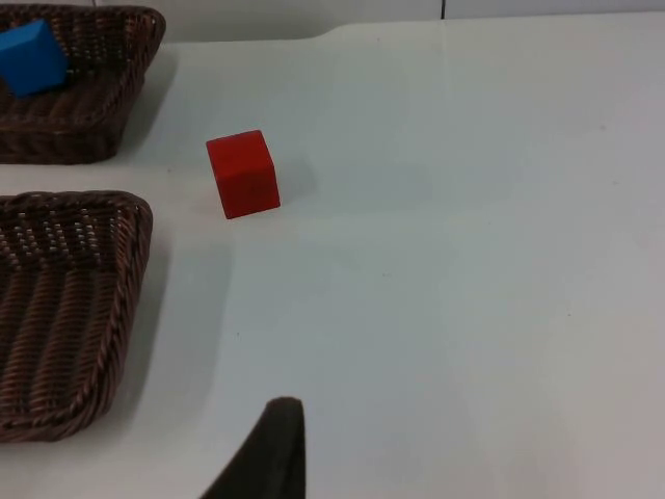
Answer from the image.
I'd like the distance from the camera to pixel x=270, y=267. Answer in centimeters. Roughly 50.9 centimetres.
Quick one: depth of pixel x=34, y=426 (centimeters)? Roughly 36.2 centimetres.
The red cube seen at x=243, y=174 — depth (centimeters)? Roughly 51.4 centimetres.
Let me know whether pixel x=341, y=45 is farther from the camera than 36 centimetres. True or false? True.
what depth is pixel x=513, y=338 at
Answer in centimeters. Roughly 45.2 centimetres.
